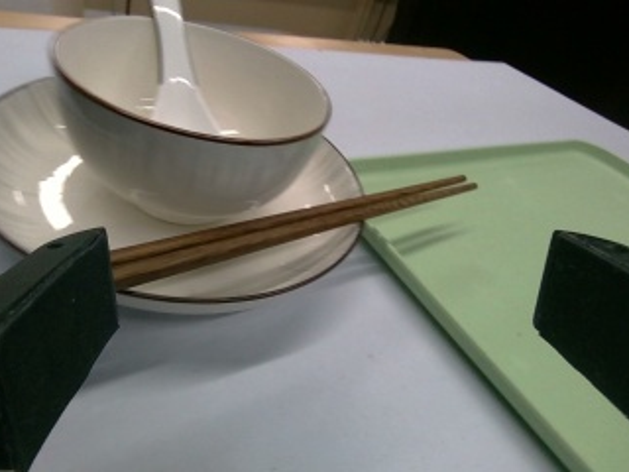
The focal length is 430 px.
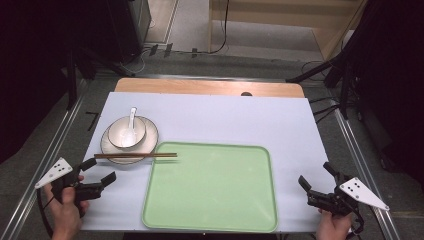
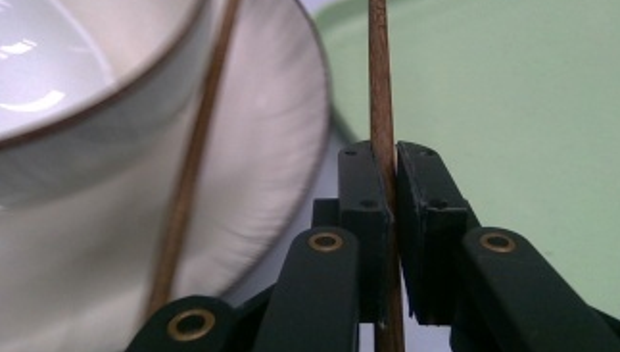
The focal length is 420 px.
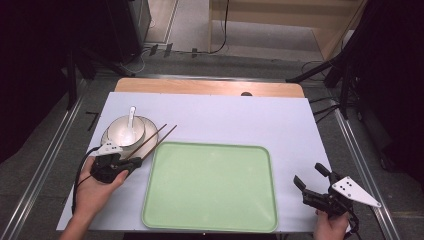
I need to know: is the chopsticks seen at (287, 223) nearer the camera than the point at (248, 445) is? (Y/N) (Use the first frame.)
N.
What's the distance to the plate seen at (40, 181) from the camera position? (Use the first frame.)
185 millimeters or so.
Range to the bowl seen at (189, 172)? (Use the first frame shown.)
Approximately 149 millimeters.
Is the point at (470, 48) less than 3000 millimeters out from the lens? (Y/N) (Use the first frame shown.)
Y.
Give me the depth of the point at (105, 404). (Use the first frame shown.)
Looks like 142 millimeters.
